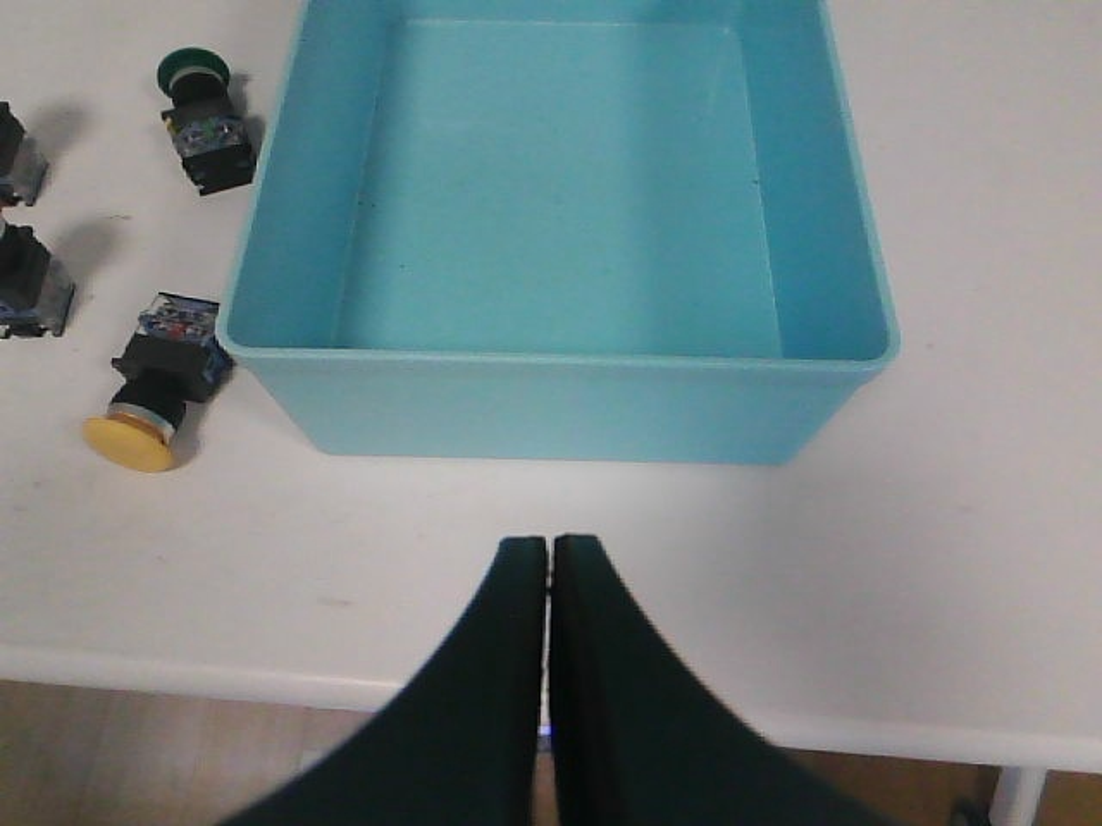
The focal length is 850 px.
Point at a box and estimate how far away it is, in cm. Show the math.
Location: (569, 360)
Edges: (247, 232), (873, 232)
Size in the image = 873 - 247 = 626 px
Real size ≈ 23.2 cm
Distance = focal length · real size / size in the image = 850 · 23.2 / 626 = 31.5 cm
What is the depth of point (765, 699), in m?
0.334
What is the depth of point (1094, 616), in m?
0.351
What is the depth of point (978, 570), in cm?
36.0
